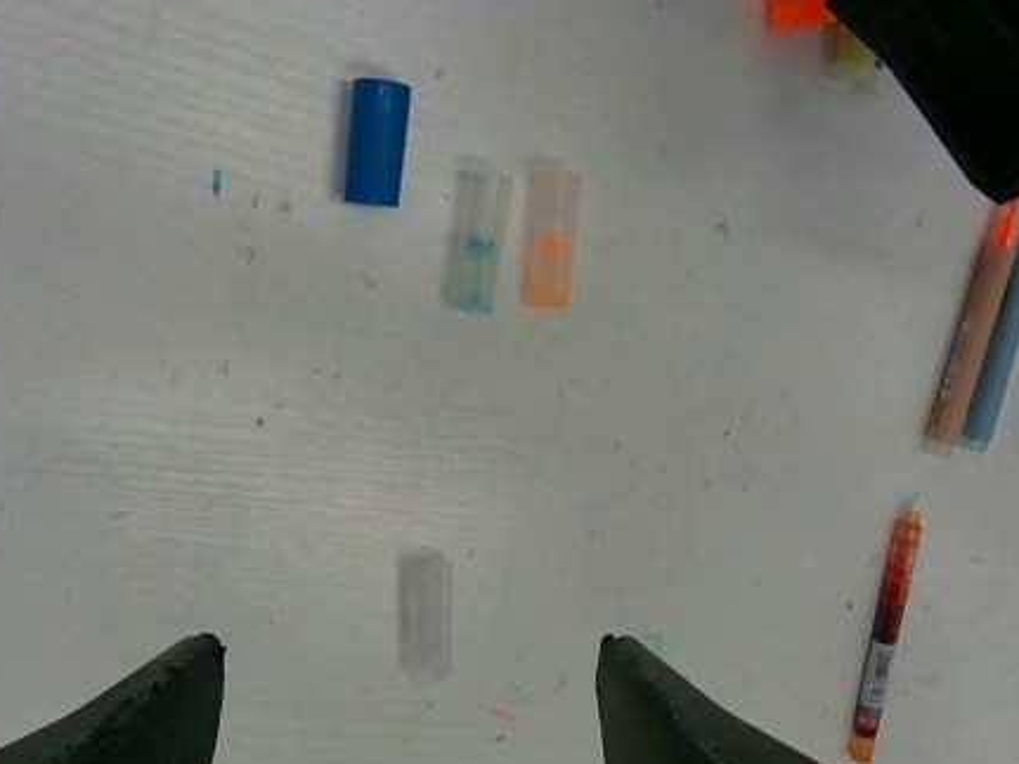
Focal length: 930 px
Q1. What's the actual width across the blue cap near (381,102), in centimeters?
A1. 1.5 cm

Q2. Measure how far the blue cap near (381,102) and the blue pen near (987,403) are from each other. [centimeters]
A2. 26.6 cm

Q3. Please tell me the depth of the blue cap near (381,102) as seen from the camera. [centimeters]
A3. 23.3 cm

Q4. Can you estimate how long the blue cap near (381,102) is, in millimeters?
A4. 31 mm

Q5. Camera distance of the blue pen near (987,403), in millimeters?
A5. 359 mm

